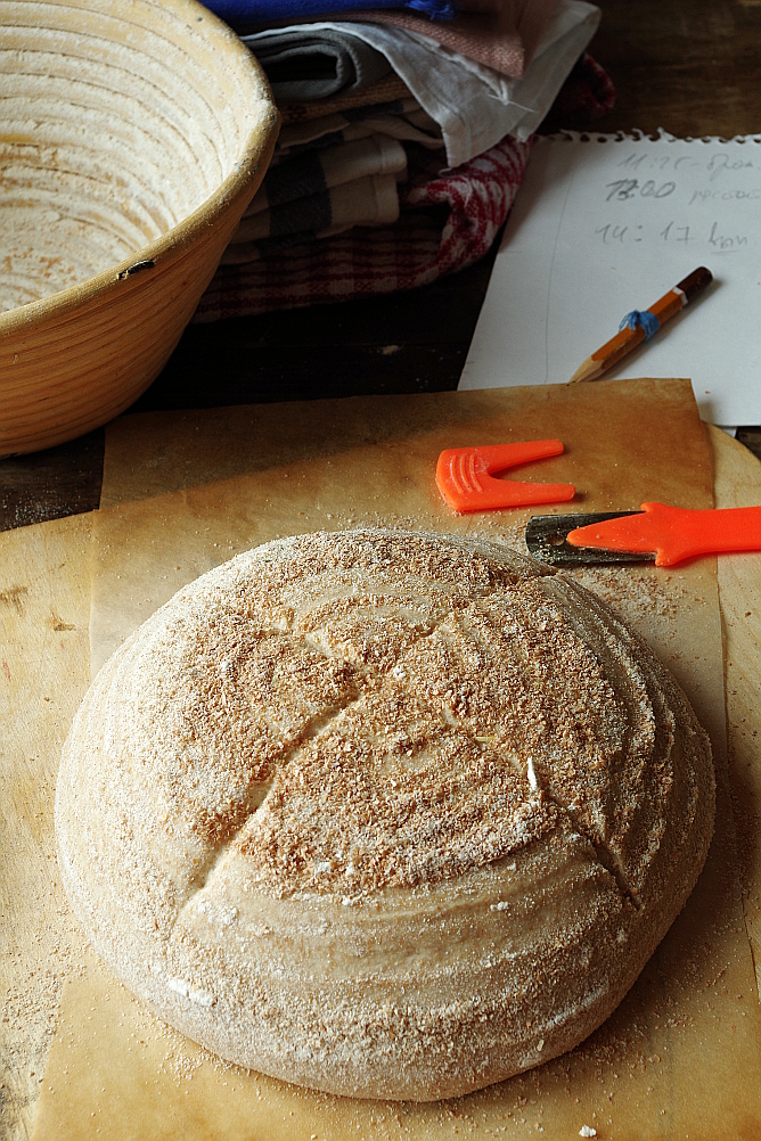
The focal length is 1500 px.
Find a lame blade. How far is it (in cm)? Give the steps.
Location: (563, 550)
Endpoints: (526, 534), (654, 552)
Size in the image = √((654 − 526)² + (552 − 534)²) = 129 px
Physical size ≈ 5.3 cm
Distance = focal length × physical size / size in the image = 1500 × 5.3 / 129 = 61.6 cm
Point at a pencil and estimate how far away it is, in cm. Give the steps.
Location: (643, 326)
Endpoints: (571, 384), (710, 270)
Size in the image = √((710 − 571)² + (384 − 270)²) = 180 px
Physical size ≈ 8.4 cm
Distance = focal length × physical size / size in the image = 1500 × 8.4 / 180 = 70.0 cm
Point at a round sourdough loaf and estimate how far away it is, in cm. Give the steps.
Location: (385, 813)
Endpoints: (56, 818), (713, 809)
Size in the image = √((713 − 56)² + (818 − 809)²) = 657 px
Physical size ≈ 21.9 cm
Distance = focal length × physical size / size in the image = 1500 × 21.9 / 657 = 50.0 cm
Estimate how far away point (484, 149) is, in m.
0.741
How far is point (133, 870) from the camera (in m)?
0.509
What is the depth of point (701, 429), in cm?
66.1
